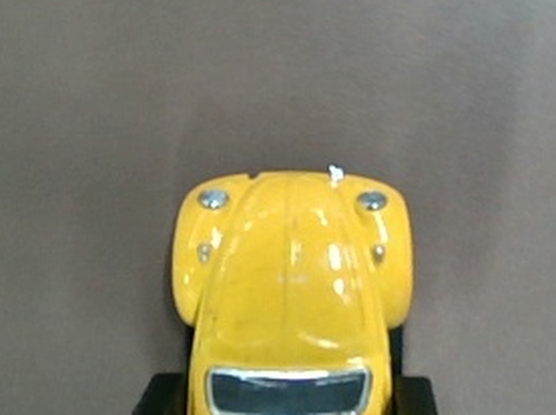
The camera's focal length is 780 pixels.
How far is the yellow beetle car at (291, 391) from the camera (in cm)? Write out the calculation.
True span: about 3.4 cm
Edge pixels: (189, 391), (390, 391)
Span in the image = 390 - 189 = 201 px
Depth = focal length * true span / span in the image = 780 * 3.4 / 201 = 13.2 cm
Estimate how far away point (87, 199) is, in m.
0.158
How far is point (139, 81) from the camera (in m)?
0.157
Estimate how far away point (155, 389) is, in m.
0.148
